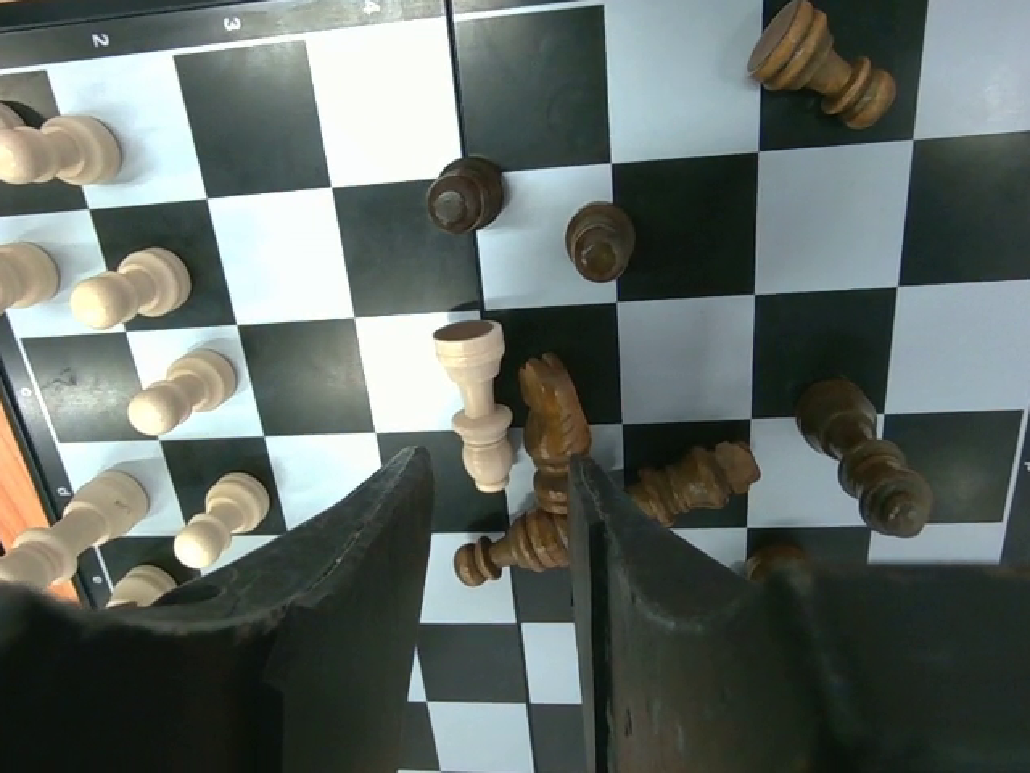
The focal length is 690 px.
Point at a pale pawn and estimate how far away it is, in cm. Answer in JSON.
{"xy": [197, 387], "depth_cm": 17.0}
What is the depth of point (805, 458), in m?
0.173
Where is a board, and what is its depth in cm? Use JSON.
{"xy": [894, 253], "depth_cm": 15.3}
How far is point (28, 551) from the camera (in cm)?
16.5
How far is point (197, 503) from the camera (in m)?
0.198
